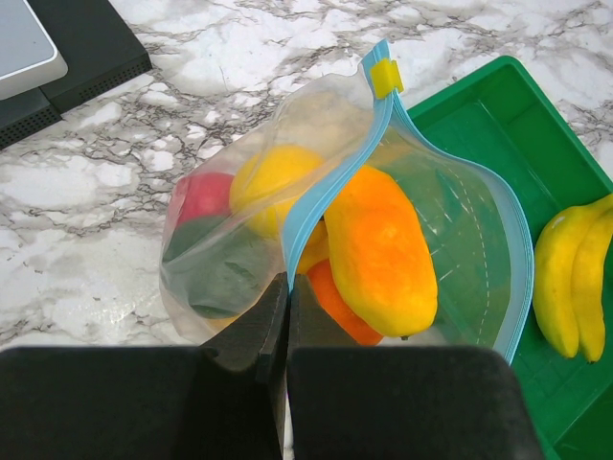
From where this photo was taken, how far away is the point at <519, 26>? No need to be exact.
50 centimeters

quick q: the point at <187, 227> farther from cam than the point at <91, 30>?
no

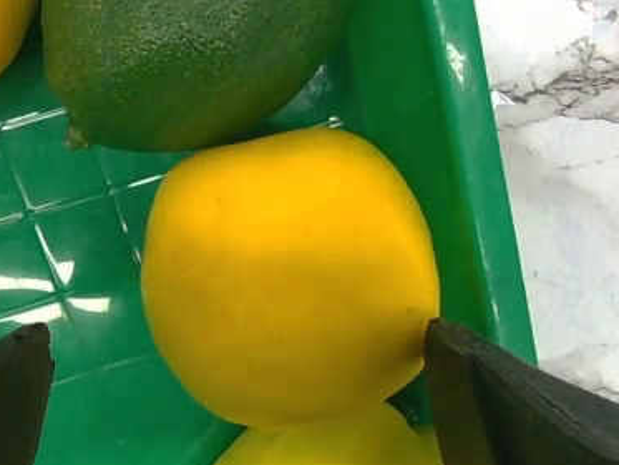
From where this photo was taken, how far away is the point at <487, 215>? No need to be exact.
15 centimeters

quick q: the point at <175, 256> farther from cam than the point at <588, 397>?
yes

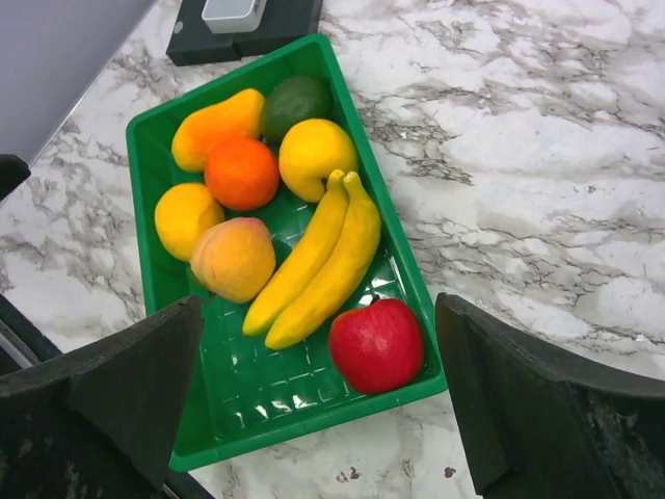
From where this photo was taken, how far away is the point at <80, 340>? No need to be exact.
46 centimeters

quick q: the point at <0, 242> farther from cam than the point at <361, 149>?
yes

